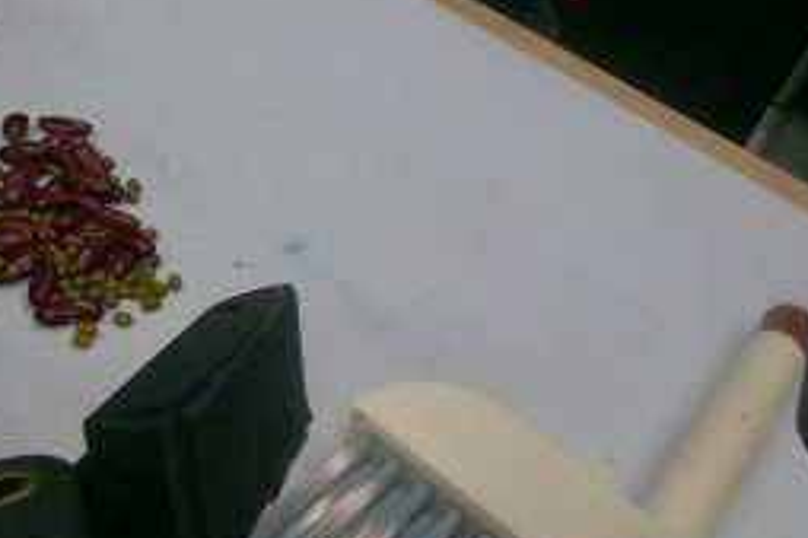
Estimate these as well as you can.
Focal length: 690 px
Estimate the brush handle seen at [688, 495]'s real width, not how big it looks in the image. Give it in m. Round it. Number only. 0.02
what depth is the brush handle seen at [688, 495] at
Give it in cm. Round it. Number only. 21
